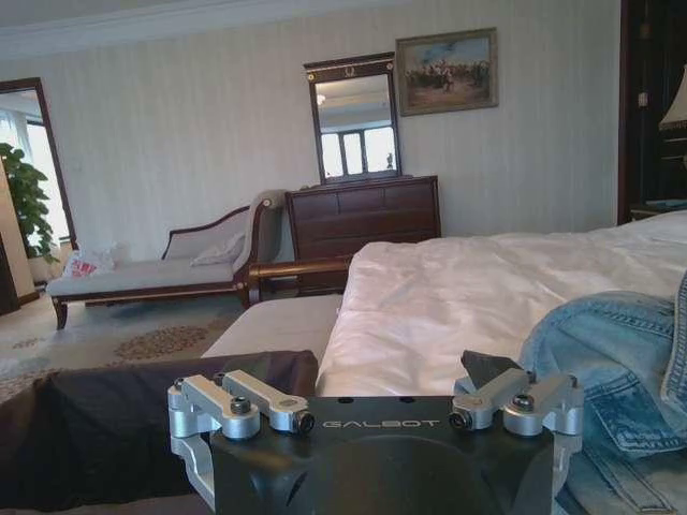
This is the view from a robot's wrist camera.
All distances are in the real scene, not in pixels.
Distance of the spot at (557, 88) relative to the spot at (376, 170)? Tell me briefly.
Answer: Approximately 1.63 m.
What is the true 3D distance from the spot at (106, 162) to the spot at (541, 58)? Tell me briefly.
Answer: About 3.83 m.
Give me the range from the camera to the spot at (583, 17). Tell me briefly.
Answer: Roughly 3.36 m.
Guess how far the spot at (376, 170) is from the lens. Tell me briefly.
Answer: About 3.64 m from the camera.
